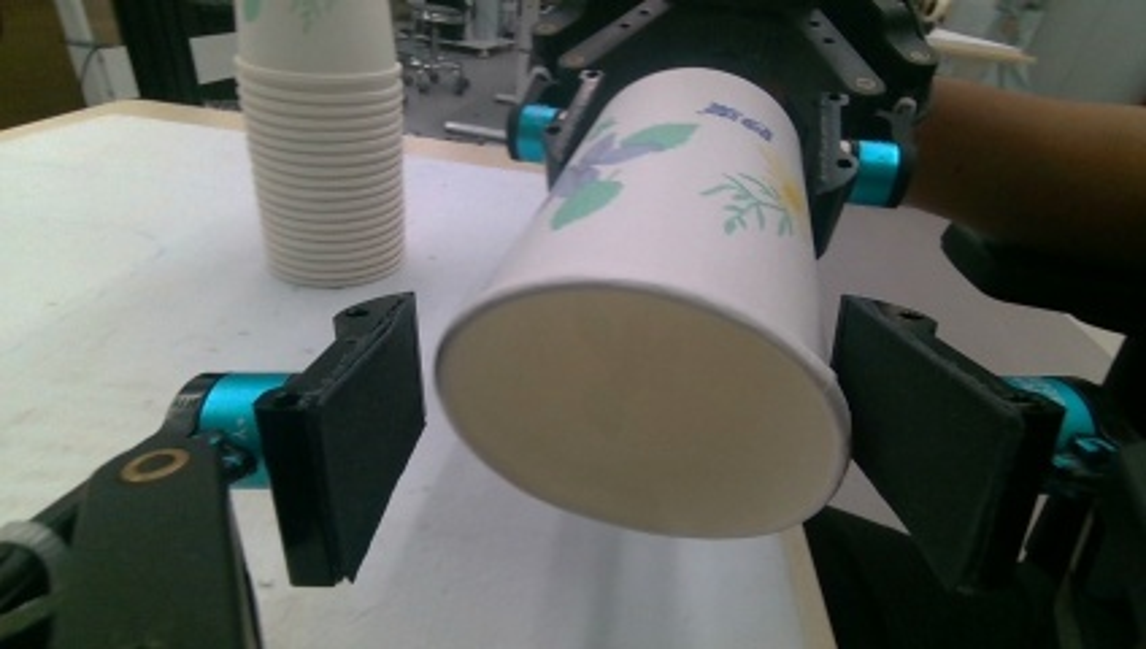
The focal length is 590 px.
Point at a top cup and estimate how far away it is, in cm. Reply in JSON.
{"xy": [309, 36], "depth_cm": 24.1}
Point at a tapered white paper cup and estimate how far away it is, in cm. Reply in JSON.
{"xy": [641, 396], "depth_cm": 9.4}
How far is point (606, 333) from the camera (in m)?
0.088
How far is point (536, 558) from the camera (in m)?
0.181
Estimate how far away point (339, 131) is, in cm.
26.2
